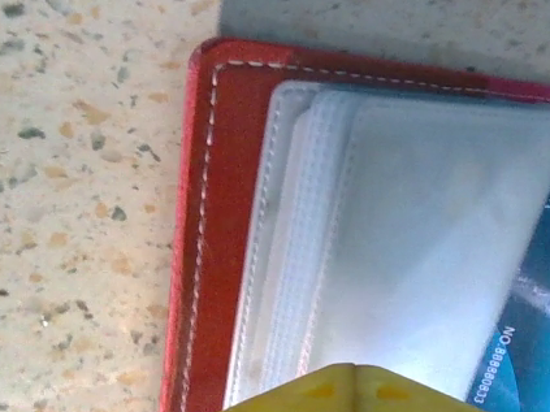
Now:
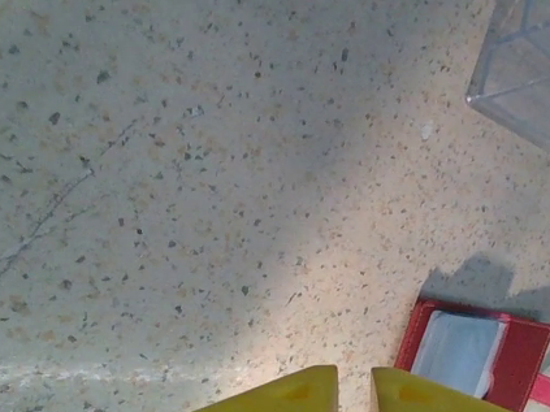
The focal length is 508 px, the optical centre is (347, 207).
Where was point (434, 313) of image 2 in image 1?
[289, 94]
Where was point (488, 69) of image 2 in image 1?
out of view
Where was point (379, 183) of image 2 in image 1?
out of view
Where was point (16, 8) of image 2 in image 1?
out of view
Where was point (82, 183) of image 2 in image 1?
out of view
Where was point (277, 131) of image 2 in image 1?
out of view
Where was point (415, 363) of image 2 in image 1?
[253, 262]
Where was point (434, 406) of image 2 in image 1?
on the gripper
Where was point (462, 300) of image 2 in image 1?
[440, 54]
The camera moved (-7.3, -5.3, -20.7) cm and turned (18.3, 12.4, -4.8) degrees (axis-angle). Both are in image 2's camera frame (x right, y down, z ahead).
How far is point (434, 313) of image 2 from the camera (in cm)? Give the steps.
In image 1: (289, 94)
Lens distortion: small
With the camera's turn undone = (289, 94) rotated by (-18.3, -12.4, 4.8) degrees = (178, 248)
Shift in x = 178 − 434 = -256 px
Pixels from centre = 178 − 347 = -169 px
Depth = (focal length × move right − pixels from centre × move ahead) ÷ shift = (508 × (-7.3) − (-169) × (-20.7)) ÷ (-256) = (-3708.4 − 3498.3) ÷ (-256) = -7206.7 ÷ (-256) = 28.2 cm
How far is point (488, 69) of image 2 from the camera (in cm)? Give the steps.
In image 1: out of view, so can't triangulate
Depth by eye ≈ 27.1 cm
